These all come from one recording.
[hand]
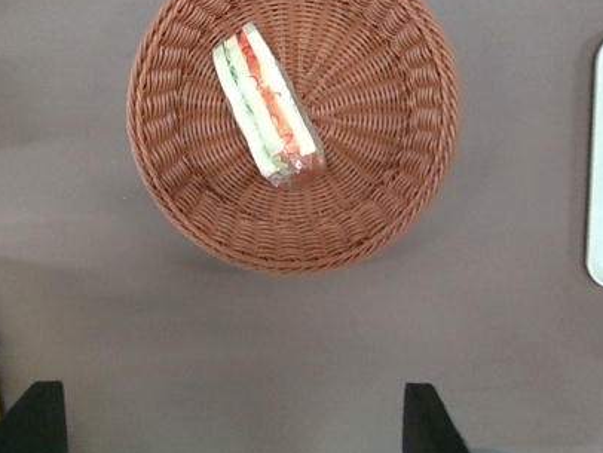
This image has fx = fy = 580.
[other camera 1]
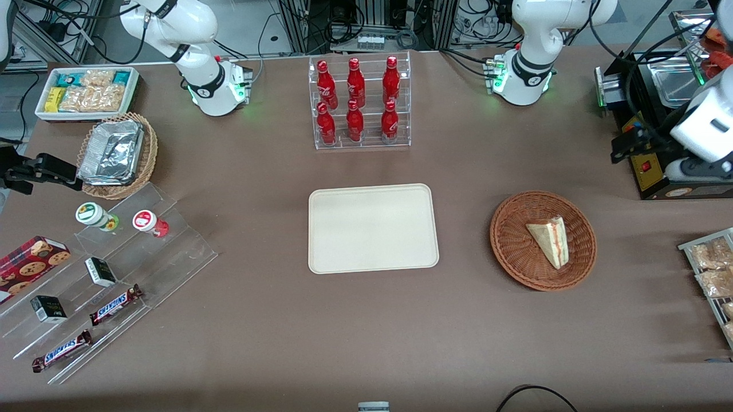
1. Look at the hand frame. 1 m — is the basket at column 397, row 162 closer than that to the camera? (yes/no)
yes
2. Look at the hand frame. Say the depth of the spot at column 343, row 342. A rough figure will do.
The spot at column 343, row 342 has a depth from the camera of 0.63 m.
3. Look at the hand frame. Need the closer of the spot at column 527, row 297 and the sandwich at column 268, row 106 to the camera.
Of the spot at column 527, row 297 and the sandwich at column 268, row 106, the shallower in depth is the sandwich at column 268, row 106.
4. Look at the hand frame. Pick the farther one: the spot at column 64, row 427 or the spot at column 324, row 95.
Of the spot at column 64, row 427 and the spot at column 324, row 95, the one farther from the camera is the spot at column 324, row 95.
